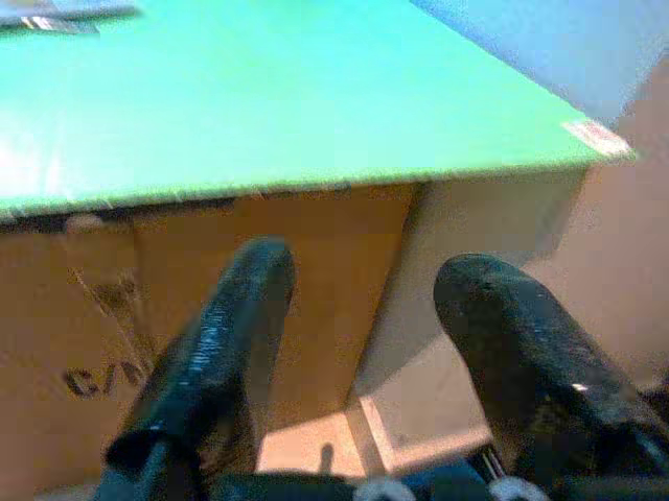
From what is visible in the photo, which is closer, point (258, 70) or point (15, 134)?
point (15, 134)

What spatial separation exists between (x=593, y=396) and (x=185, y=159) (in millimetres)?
152

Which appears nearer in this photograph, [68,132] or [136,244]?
[68,132]

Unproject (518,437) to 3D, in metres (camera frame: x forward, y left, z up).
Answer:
(0.068, -0.030, -0.031)

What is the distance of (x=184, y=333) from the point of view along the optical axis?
6.5cm

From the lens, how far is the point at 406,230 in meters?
0.454

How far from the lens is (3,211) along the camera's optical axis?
133mm

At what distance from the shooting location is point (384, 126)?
0.691ft

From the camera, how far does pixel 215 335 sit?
0.063m

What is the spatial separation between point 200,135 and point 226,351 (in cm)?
14.0

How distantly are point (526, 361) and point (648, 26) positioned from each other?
0.748 feet

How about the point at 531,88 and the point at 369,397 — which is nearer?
the point at 531,88

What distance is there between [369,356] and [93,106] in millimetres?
518

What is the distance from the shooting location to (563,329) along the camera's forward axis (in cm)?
6.6

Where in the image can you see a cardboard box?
(208, 271)

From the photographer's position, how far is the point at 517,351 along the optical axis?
67 millimetres

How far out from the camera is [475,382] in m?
0.085

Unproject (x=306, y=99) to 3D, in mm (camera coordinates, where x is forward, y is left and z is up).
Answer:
(219, 15, 75)
